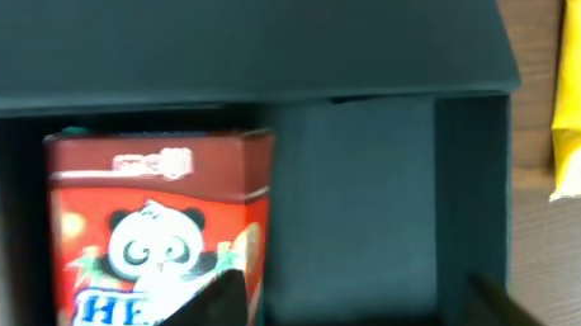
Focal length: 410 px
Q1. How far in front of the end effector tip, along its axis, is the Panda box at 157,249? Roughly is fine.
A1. The Panda box at 157,249: 4 centimetres.

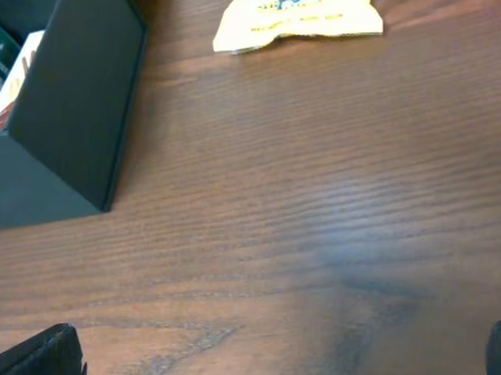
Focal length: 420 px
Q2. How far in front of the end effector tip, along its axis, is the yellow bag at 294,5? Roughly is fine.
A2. The yellow bag at 294,5: 23 centimetres.

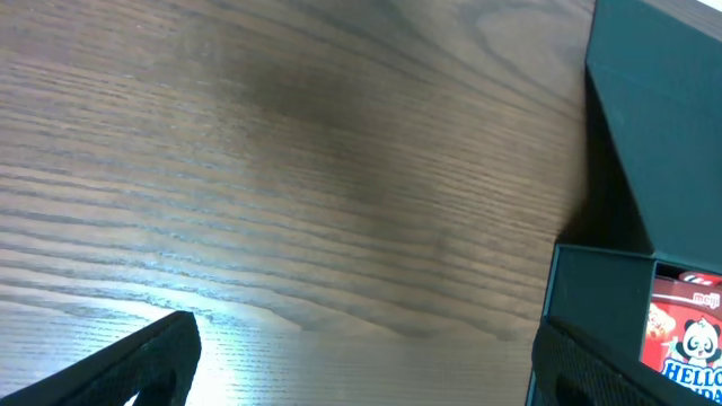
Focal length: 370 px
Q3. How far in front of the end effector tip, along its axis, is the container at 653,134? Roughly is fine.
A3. The container at 653,134: 23 centimetres.

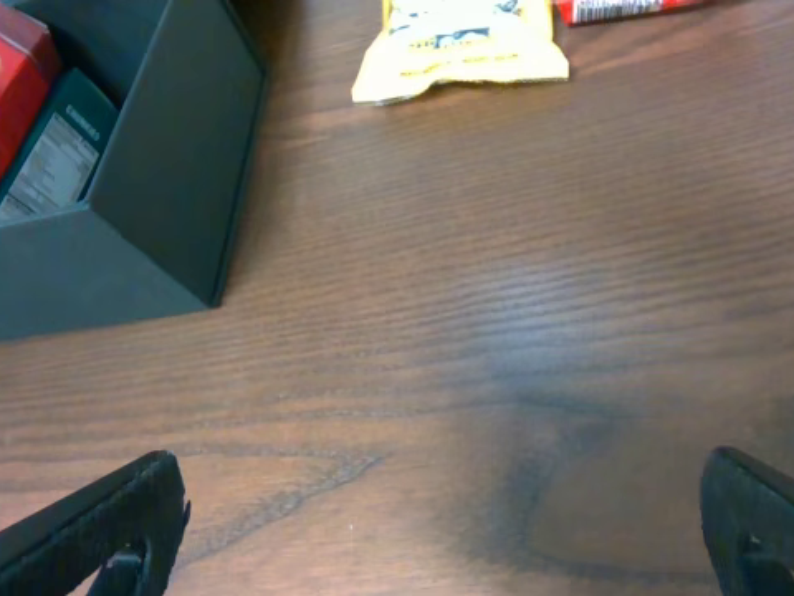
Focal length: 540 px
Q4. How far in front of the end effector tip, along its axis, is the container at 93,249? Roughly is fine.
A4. The container at 93,249: 12 centimetres.

